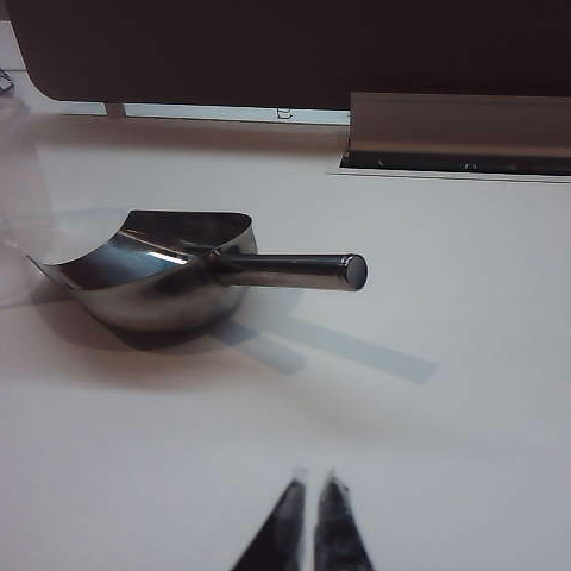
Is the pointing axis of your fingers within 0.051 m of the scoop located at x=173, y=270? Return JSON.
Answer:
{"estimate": false}
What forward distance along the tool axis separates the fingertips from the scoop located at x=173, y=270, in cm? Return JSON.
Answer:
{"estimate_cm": 19.7}
